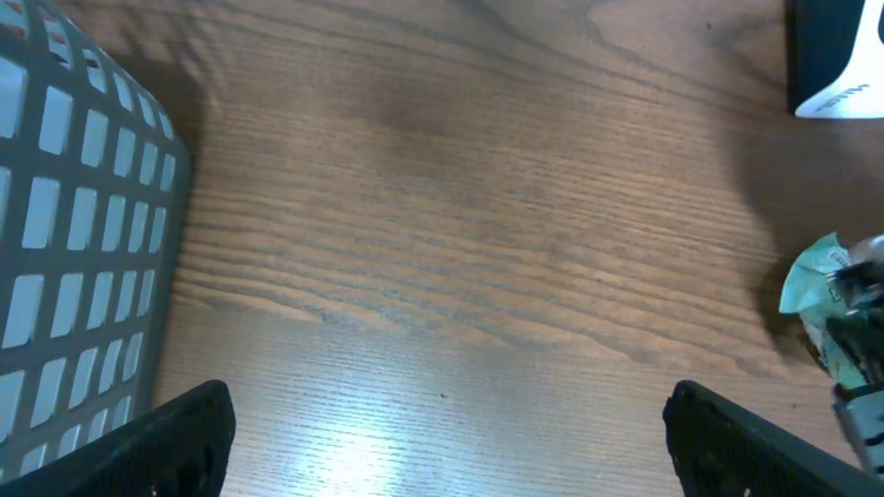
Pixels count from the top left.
the grey lattice basket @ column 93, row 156 alignment move from the tool axis (centimetres; positive means right and down): -14.8, -2.5
sideways alignment to the pale teal foil packet (centimetres; count right as positive): 25.0
TCP approach offset of the grey lattice basket (centimetres): 11.5
